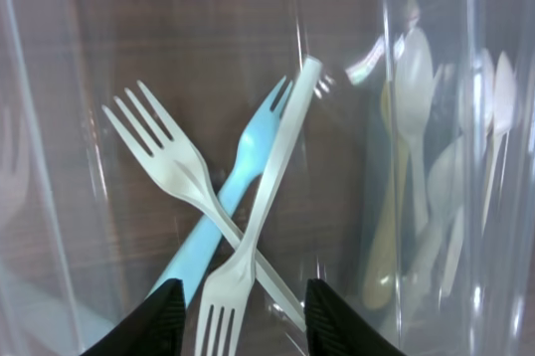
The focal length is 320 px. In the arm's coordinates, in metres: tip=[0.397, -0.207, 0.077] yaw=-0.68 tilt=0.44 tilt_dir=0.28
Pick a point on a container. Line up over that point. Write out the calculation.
Container: at (379, 228)
Spot straight below the gripper: (206, 228)
Offset right in the picture ~ 0.112 m
Offset up in the picture ~ -0.008 m
Picture right, in the arm's axes = (cos(yaw), sin(yaw)) = (cos(-0.68), sin(-0.68)) = (0.778, -0.629)
Picture up, in the arm's axes = (-sin(yaw), cos(yaw)) = (0.629, 0.778)
Move = offset right * picture right + offset up * picture up = 0.112 * (0.778, -0.629) + (-0.008) * (0.629, 0.778) = (0.082, -0.077) m
Target = tip + move = (0.397, -0.207) + (0.082, -0.077) = (0.479, -0.284) m
Distance to move = sqrt(0.082**2 + (-0.077)**2) = 0.112 m
Lined up before the move (within 0.02 m)? 0.112 >= 0.02, so no
